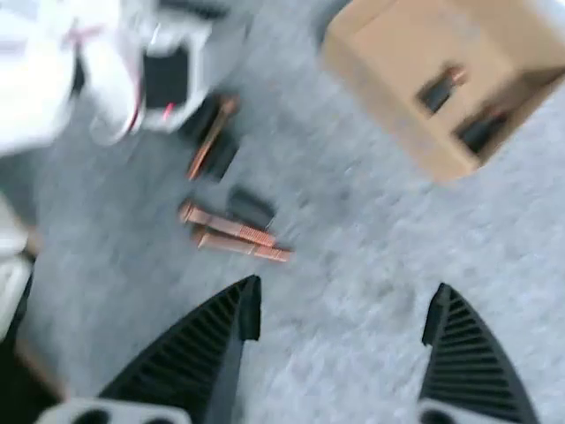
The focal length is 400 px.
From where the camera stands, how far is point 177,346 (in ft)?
0.304

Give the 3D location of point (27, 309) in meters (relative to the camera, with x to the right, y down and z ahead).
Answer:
(-0.179, 0.066, 0.269)

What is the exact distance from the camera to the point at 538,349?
12.15 inches

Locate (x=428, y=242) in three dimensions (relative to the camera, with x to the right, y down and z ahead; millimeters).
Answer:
(107, 24, 313)

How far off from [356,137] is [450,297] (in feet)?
0.755

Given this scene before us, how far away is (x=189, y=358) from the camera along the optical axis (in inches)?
3.54

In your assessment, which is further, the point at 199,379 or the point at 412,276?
the point at 412,276

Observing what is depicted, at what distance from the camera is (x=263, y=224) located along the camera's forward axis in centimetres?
30.1

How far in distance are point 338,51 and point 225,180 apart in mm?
129

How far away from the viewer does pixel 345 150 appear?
0.322m

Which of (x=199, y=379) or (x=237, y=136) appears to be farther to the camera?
(x=237, y=136)

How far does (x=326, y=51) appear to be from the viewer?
1.026 ft

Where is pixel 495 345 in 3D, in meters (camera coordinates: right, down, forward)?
(0.047, 0.031, 0.093)

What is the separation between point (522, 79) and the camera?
36.1 cm

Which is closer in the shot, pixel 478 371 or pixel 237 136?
pixel 478 371

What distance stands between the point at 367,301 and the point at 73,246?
0.703 ft

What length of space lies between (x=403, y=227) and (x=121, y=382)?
0.263 meters

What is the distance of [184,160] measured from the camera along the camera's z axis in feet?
0.997

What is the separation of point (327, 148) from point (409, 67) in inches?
4.26

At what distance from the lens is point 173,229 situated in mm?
292

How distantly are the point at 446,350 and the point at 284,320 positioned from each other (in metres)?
0.205
